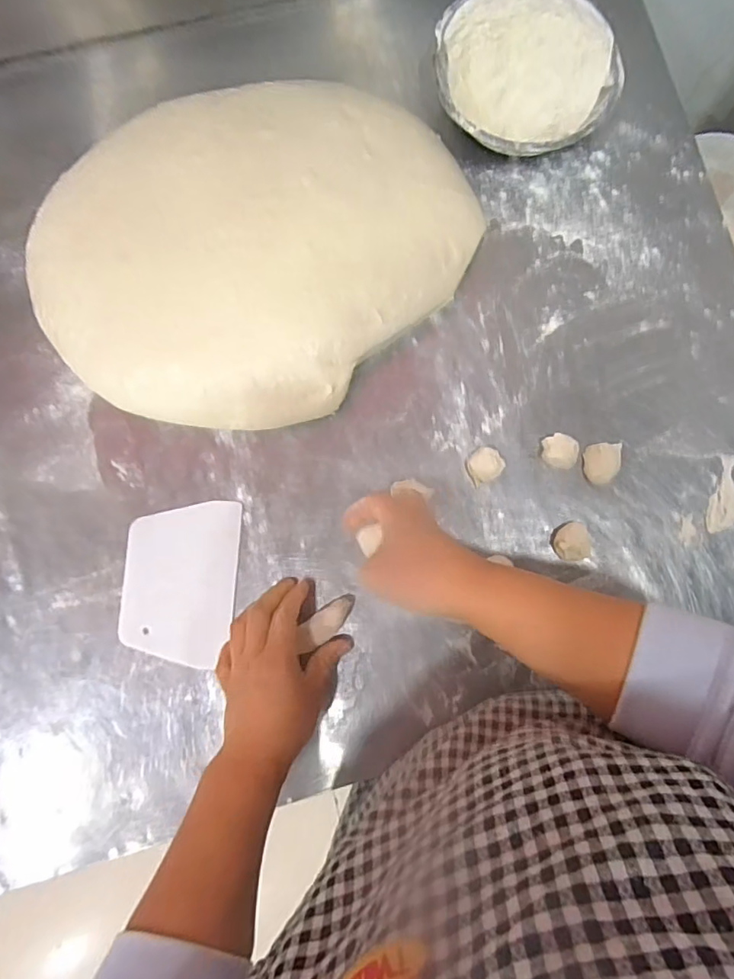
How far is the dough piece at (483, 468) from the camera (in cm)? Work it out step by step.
Edge pixels: (469, 477), (500, 454)
Actual size ≈ 3.7 cm
Size in pixels = √((500 − 469)² + (477 − 454)²) = 39 px
Focal length ≈ 530 px
Depth = focal length × actual size ÷ size in pixels = 530 × 3.7 ÷ 39 = 50.3 cm
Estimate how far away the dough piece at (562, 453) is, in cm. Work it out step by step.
Edge pixels: (540, 451), (580, 451)
Actual size ≈ 3.8 cm
Size in pixels = 580 − 540 = 40 px
Depth = focal length × actual size ÷ size in pixels = 530 × 3.8 ÷ 40 = 50.4 cm
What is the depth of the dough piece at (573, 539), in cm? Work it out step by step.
Edge pixels: (550, 542), (591, 542)
Actual size ≈ 3.9 cm
Size in pixels = 591 − 550 = 41 px
Depth = focal length × actual size ÷ size in pixels = 530 × 3.9 ÷ 41 = 50.4 cm
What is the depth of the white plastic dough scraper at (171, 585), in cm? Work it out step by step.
Edge pixels: (213, 500), (195, 669)
Actual size ≈ 15.5 cm
Size in pixels = √((213 − 195)² + (669 − 500)²) = 170 px
Depth = focal length × actual size ÷ size in pixels = 530 × 15.5 ÷ 170 = 48.3 cm
